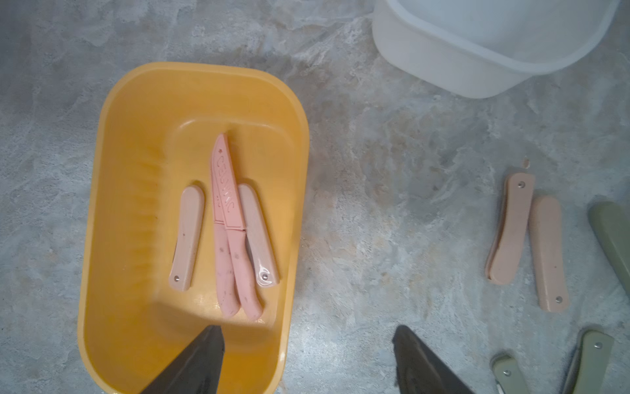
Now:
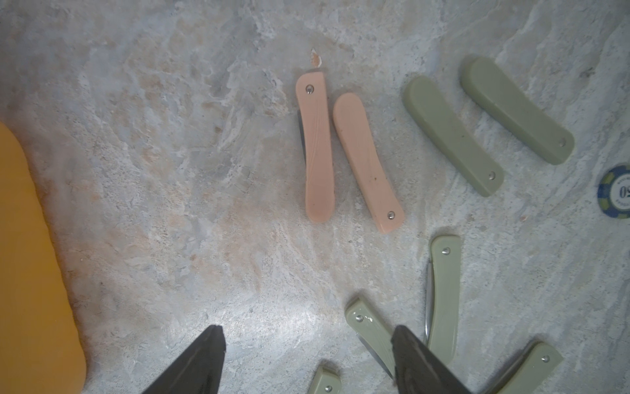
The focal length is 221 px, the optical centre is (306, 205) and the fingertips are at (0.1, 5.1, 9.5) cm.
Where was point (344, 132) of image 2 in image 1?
[540, 224]
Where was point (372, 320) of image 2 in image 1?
[519, 379]
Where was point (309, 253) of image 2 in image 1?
[475, 304]
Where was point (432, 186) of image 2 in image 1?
[594, 287]
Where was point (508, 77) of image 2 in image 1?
out of view
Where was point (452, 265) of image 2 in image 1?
[601, 359]
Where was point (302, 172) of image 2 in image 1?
[490, 240]
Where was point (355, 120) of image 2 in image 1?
[551, 218]
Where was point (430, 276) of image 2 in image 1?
[575, 362]
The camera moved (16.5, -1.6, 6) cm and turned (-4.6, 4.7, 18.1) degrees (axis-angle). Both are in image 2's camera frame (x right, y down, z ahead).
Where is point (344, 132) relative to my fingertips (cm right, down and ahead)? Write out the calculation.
In image 1: (540, 224)
Lens distortion: small
Without the rotation = (540, 224) rotated by (4.6, -4.7, -18.1) degrees = (499, 140)
Parallax in x = 499 − 344 = 155 px
Pixels from centre = 499 − 306 = 193 px
Depth = (focal length × move right − pixels from centre × move ahead) ÷ parallax = (221 × 16.5 − 193 × 6) ÷ 155 = (3646.5 − 1158) ÷ 155 = 2488.5 ÷ 155 = 16.1 cm
Right of the camera ≈ 2.8 cm
Down from the camera ≈ -5.0 cm
From the fingertips = (right, down, depth) − fingertips = (2.8, -5.0, 16.1) − (0.1, 5.1, 9.5) = (2.7, -10.1, 6.6) cm
Between the fingers? no
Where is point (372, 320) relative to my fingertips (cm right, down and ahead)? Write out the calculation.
In image 1: (519, 379)
Lens distortion: small
Without the rotation = (519, 379) rotated by (4.6, -4.7, -18.1) degrees = (513, 279)
Parallax in x = 513 − 372 = 141 px
Pixels from centre = 513 − 306 = 207 px
Depth = (focal length × move right − pixels from centre × move ahead) ÷ parallax = (221 × 16.5 − 207 × 6) ÷ 141 = (3646.5 − 1242) ÷ 141 = 2404.5 ÷ 141 = 17.1 cm
Right of the camera ≈ 5.1 cm
Down from the camera ≈ 8.3 cm
From the fingertips = (right, down, depth) − fingertips = (5.1, 8.3, 17.1) − (0.1, 5.1, 9.5) = (5.0, 3.2, 7.6) cm
Between the fingers? no
